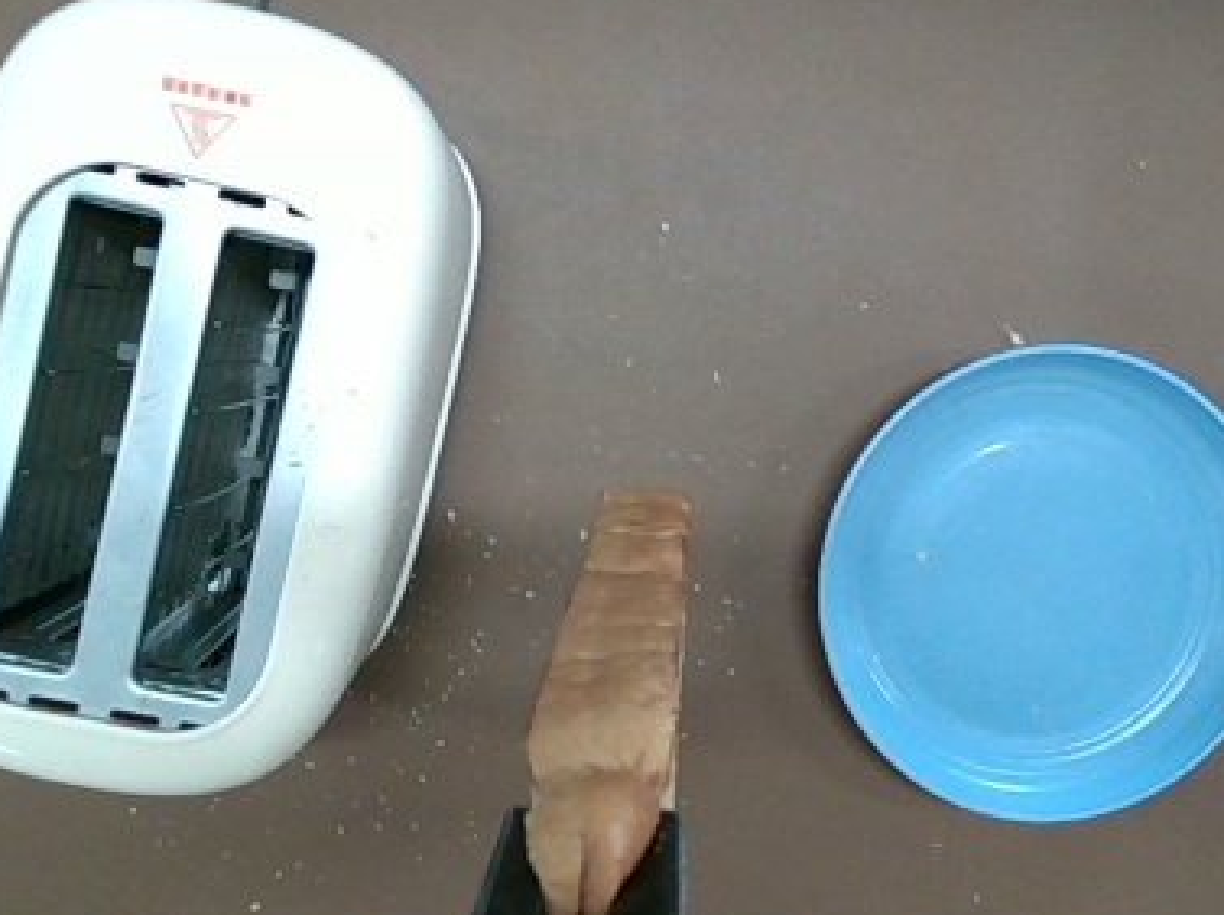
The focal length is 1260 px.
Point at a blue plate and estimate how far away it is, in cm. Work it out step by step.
Pixel: (1056, 536)
Opposite edges: (883, 752), (1220, 415)
Span in the image = √((1220 − 883)² + (752 − 415)²) = 477 px
True span ≈ 19.7 cm
Distance = focal length × true span ÷ span in the image = 1260 × 19.7 ÷ 477 = 52.0 cm
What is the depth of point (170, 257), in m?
0.339
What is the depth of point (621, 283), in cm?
51.3
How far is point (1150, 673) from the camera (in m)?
0.538
